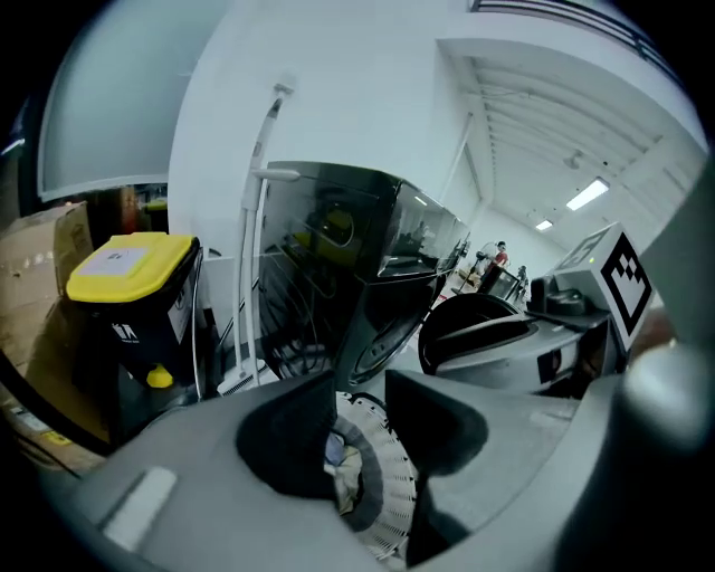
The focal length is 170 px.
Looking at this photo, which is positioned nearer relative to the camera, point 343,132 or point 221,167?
point 221,167

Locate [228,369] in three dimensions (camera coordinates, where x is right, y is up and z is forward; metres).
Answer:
(-0.590, -0.364, 0.599)

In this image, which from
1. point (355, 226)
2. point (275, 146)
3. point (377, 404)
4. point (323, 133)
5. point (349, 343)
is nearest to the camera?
point (355, 226)

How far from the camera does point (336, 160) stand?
788 millimetres

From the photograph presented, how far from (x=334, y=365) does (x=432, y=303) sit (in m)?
0.518

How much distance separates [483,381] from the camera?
0.294 feet

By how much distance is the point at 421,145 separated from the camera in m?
1.128

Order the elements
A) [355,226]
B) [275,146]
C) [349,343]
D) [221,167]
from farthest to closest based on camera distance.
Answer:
[275,146]
[221,167]
[349,343]
[355,226]

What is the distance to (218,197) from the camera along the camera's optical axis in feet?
1.705

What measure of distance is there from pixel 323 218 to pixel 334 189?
5.0 centimetres

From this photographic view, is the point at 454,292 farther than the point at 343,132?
Yes

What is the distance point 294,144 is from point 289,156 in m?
0.061

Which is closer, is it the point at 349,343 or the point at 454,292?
the point at 349,343

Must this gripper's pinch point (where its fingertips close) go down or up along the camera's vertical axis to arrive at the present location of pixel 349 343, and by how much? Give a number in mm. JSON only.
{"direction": "down", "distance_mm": 43}

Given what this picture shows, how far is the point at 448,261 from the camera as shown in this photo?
16.88 inches

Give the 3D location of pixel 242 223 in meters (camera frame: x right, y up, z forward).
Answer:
(-0.240, 0.133, 0.293)

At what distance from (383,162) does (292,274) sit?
1.097m

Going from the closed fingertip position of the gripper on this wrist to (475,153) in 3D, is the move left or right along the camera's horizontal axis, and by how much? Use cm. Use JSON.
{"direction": "right", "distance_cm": 195.5}

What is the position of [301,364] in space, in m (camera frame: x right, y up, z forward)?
(-0.165, -0.215, 0.434)

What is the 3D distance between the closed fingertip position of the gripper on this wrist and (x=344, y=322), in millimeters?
160

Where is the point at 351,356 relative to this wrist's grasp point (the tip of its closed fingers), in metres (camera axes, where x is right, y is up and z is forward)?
(-0.025, -0.088, 0.221)

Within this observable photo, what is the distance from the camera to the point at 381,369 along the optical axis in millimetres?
675

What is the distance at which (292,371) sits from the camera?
1.636 feet

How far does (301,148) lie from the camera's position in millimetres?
630

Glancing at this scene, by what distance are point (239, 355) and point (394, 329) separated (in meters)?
0.610

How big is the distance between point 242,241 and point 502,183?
198.91 inches

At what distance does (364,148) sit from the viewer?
33.17 inches
